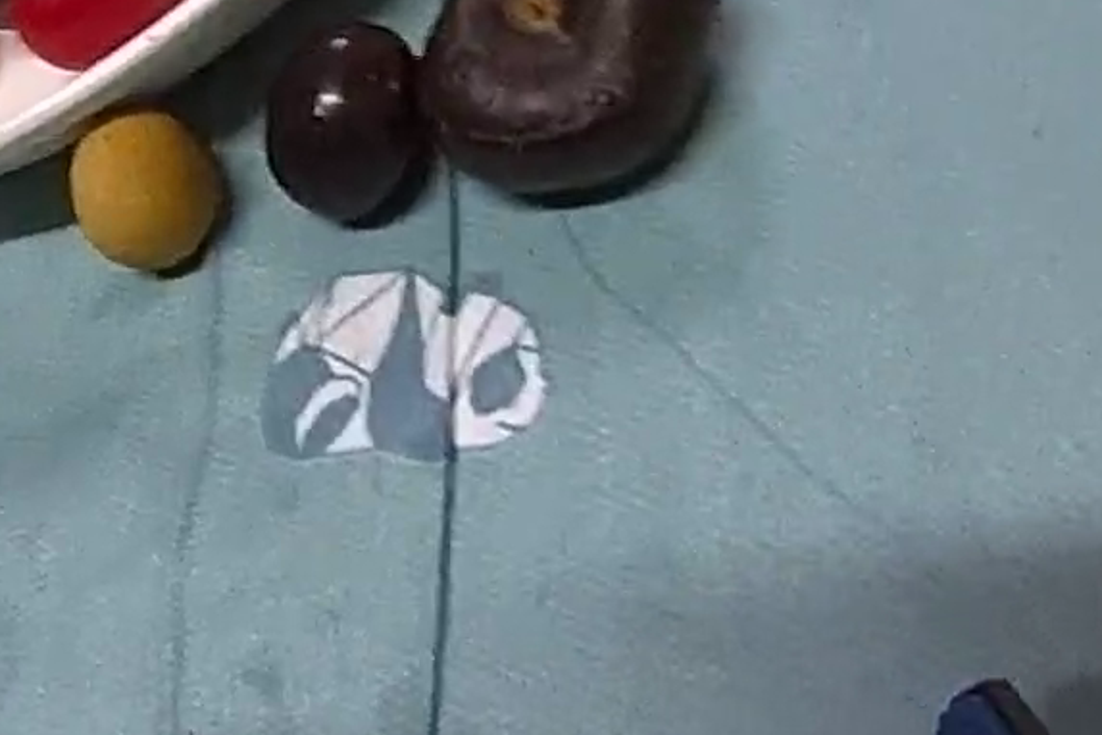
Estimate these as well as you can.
1. Quick check: width of the speckled yellow fruit at (x=139, y=168)? Round it.
About 0.03 m.
2. Distance of the dark purple fruit at (x=566, y=64) from the lens? Round it.
About 0.17 m.
3. how far away is the speckled yellow fruit at (x=139, y=168) from the camera in this shot
Round it.
About 0.19 m.
